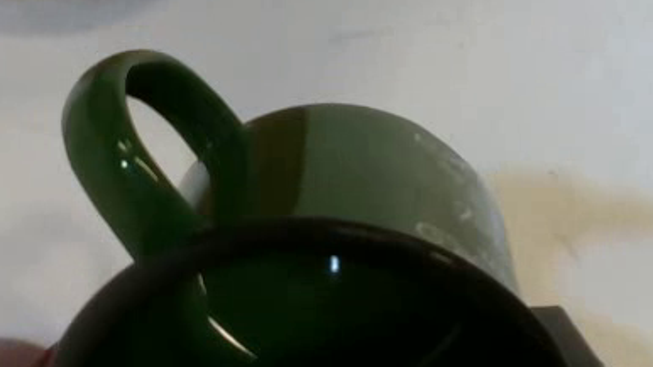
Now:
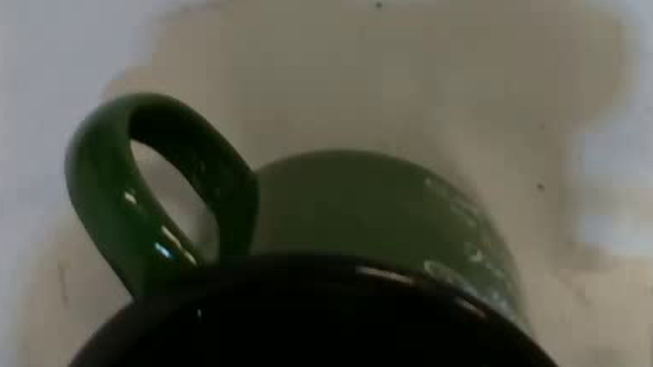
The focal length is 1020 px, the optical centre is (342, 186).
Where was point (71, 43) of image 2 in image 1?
[265, 45]
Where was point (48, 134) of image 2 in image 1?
[239, 102]
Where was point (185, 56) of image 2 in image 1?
[334, 60]
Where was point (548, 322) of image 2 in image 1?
[551, 269]
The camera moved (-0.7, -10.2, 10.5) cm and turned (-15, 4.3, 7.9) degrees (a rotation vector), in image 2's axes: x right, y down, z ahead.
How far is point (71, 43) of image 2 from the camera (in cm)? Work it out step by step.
In image 1: (265, 45)
Lens distortion: small
With the camera's turn undone = (265, 45) rotated by (15, -4.3, -7.9) degrees = (139, -227)
Parallax in y = -227 - 43 = -270 px
Pixels from centre = -227 - 186 = -413 px
Depth = (focal length × move down - pixels from centre × move ahead) / parallax = (1020 × (-10.2) - (-413) × 10.5) / (-270) = (-10404 - (-4336.5)) / (-270) = -6067.5 / (-270) = 22.5 cm
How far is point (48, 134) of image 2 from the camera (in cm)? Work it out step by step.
In image 1: (239, 102)
Lens distortion: small
With the camera's turn undone = (239, 102) rotated by (15, -4.3, -7.9) degrees = (122, -159)
Parallax in y = -159 - 134 = -293 px
Pixels from centre = -159 - 186 = -345 px
Depth = (focal length × move down - pixels from centre × move ahead) / parallax = (1020 × (-10.2) - (-345) × 10.5) / (-293) = (-10404 - (-3622.5)) / (-293) = -6781.5 / (-293) = 23.1 cm
